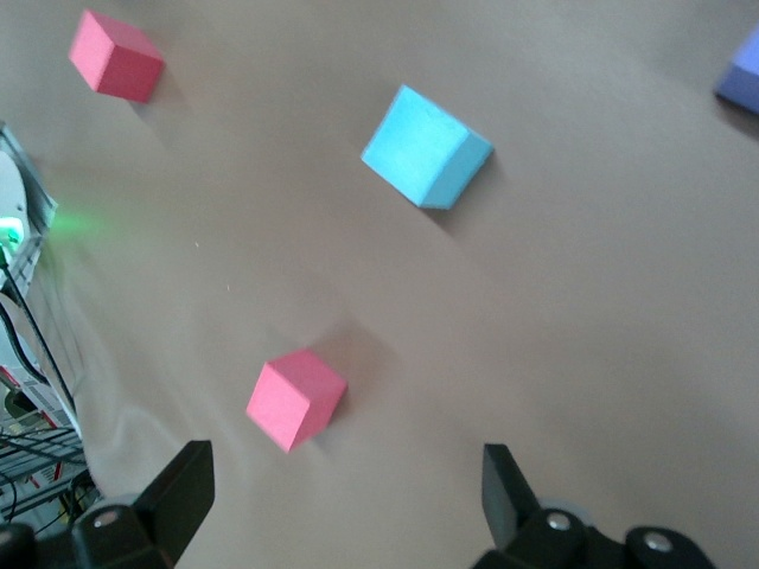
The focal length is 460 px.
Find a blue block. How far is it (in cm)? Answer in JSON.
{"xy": [422, 151], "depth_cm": 31.6}
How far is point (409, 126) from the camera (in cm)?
31.9
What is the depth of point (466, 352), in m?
0.379
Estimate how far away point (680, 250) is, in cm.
29.8
